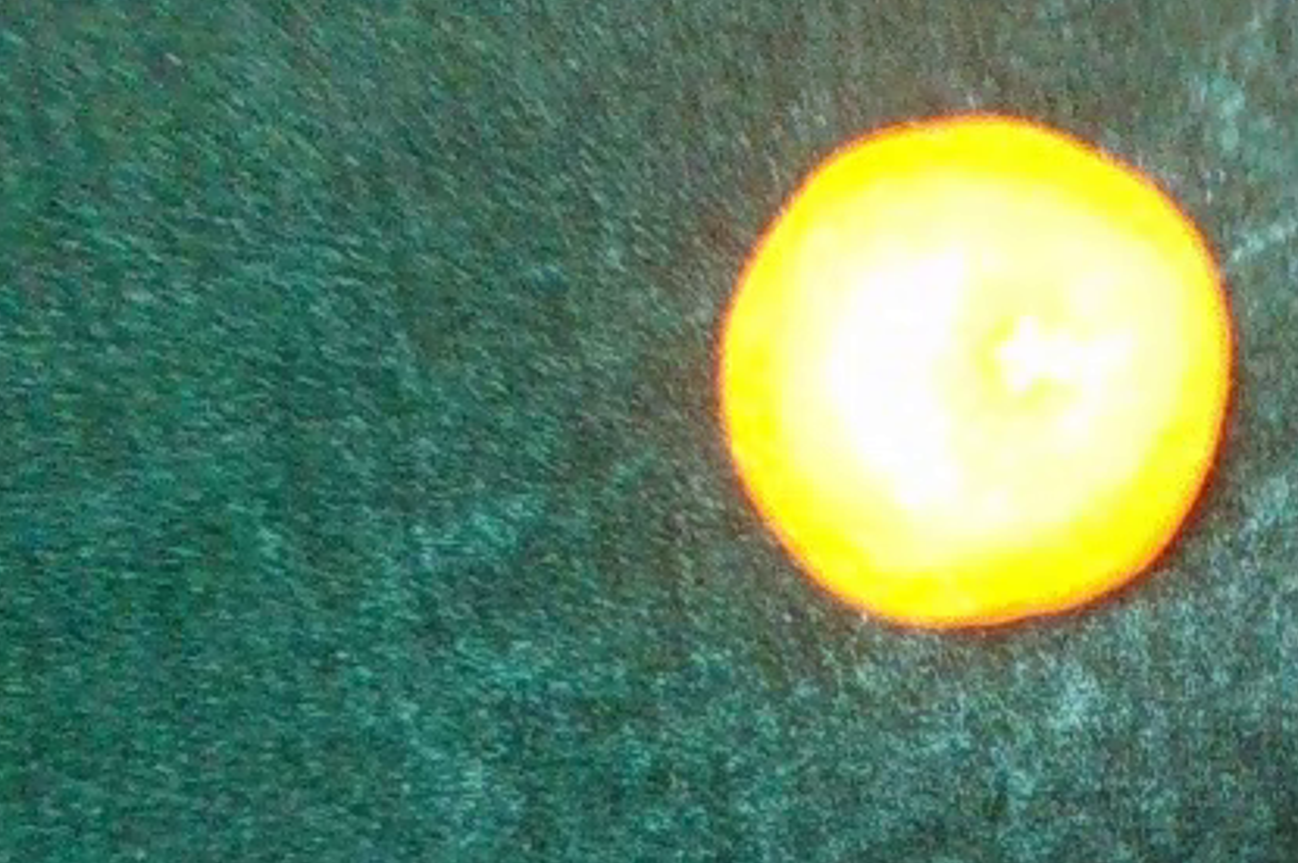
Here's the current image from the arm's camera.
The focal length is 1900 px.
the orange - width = 73 mm
